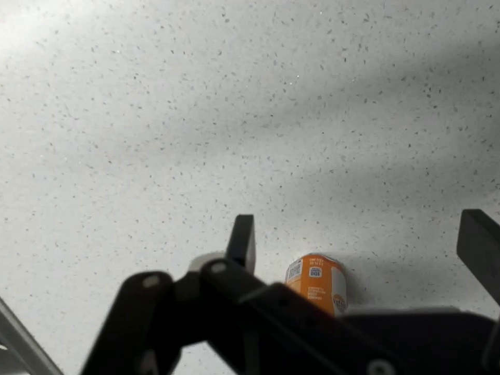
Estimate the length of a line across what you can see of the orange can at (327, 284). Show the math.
Real size: about 5.5 cm
Edge pixels: (294, 262), (346, 297)
Size in the image = sqrt((346 - 294)^2 + (297 - 262)^2) = 63 px
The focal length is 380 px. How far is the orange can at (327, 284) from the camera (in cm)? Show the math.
Depth = focal length * real size / size in the image = 380 * 5.5 / 63 = 33.2 cm
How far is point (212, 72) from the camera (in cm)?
29.1
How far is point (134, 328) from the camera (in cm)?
8.7
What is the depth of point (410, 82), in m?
0.28
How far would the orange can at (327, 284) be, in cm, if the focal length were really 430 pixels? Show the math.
Depth = focal length * real size / size in the image = 430 * 5.5 / 63 = 37.5 cm
